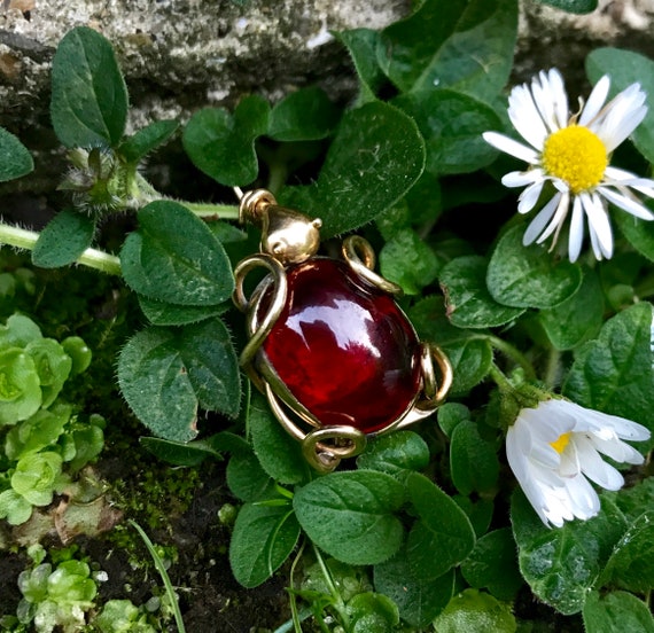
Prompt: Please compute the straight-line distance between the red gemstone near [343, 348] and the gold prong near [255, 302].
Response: 0.4 inches

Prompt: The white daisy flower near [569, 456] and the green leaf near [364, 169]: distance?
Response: 1.6 inches

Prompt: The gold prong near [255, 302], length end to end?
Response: 0.5 inches

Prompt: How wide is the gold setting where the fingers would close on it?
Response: 0.8 inches

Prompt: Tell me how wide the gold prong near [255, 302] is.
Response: 0.2 inches

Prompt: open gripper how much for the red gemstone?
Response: 0.6 inches

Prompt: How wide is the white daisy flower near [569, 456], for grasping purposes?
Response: 0.6 inches

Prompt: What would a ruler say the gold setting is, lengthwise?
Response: 1.2 inches

